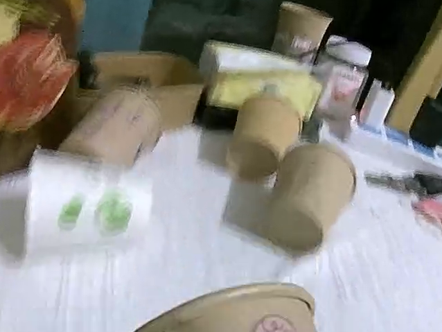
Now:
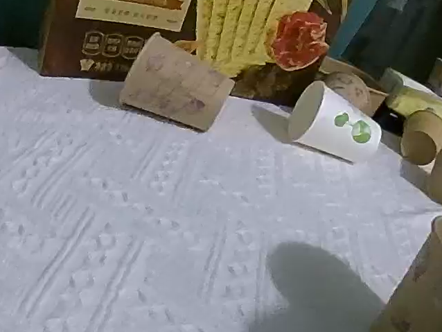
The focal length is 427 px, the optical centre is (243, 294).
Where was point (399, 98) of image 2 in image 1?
[219, 88]
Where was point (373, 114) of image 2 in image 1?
[192, 116]
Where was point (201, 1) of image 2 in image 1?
out of view
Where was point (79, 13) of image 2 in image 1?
out of view
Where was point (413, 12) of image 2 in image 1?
out of view
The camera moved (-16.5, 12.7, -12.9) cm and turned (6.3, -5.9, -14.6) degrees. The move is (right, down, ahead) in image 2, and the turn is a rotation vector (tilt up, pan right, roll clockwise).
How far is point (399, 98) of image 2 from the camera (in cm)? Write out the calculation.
Match in image 1: (219, 88)
Lens distortion: too large to triangulate
Depth by eye: about 55.6 cm
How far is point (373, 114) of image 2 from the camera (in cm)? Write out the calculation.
Match in image 1: (192, 116)
Lens distortion: too large to triangulate
Depth by eye: about 59.1 cm
